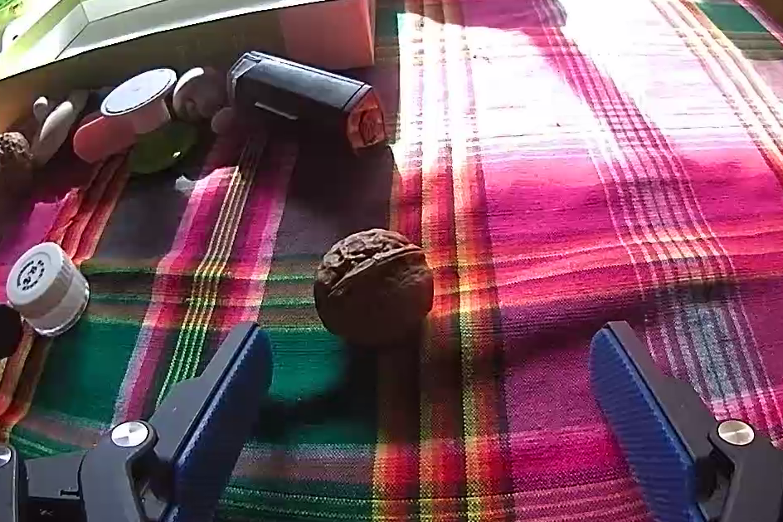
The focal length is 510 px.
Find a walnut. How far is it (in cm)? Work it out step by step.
Position in the image: (374, 285)
Endpoints: (313, 288), (432, 288)
Span in the image = 432 - 313 = 119 px
Real span ~ 2.9 cm
Distance from the camera = focal length * real span / span in the image = 510 * 2.9 / 119 = 12.4 cm
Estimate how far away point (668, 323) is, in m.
0.12
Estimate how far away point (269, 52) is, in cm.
21.2
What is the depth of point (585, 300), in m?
0.13
